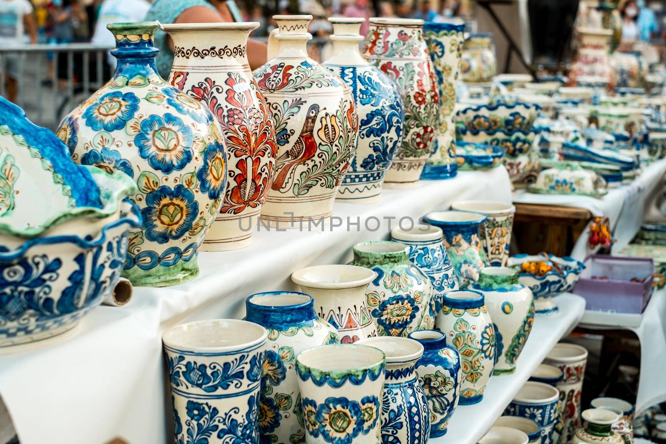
11 centimeters of clearance, enough for the purple box? Answer yes or no.
no
How big is the painted ceramic bowl at column 498, row 116 along its longest side, in centimeters? Just the number.
21
Camera-to-painted ceramic bowl at column 498, row 116 range, in centimeters? Just the number.
303
Find the real distance, not the image one, between the painted ceramic bowl at column 498, row 116 and the purple box at column 616, row 284. Use centimeters. Just the number.
54
